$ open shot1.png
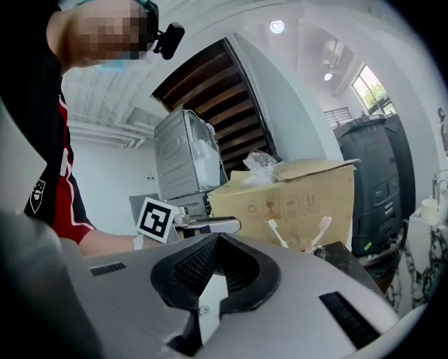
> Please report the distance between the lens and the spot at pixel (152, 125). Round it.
Roughly 1.7 m
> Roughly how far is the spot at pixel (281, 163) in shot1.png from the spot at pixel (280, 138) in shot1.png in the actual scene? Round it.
Roughly 0.4 m
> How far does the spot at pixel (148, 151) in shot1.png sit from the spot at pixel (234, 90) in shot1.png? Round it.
Roughly 2.3 m
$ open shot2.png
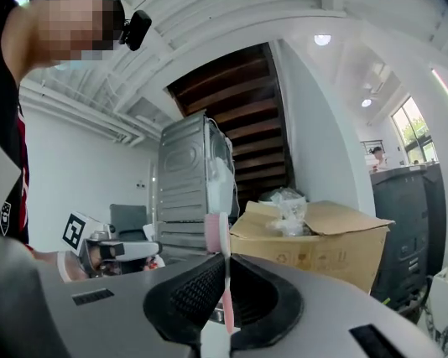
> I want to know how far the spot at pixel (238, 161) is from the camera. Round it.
Roughly 2.2 m
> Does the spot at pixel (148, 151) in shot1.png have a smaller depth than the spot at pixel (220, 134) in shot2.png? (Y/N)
N
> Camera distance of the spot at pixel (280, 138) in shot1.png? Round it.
Roughly 1.3 m
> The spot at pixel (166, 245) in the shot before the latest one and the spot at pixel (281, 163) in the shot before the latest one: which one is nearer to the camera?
The spot at pixel (166, 245) in the shot before the latest one
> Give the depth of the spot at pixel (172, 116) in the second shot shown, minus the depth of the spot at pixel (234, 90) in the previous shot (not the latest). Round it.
0.5 m
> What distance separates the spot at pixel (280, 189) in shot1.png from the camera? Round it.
Roughly 0.3 m
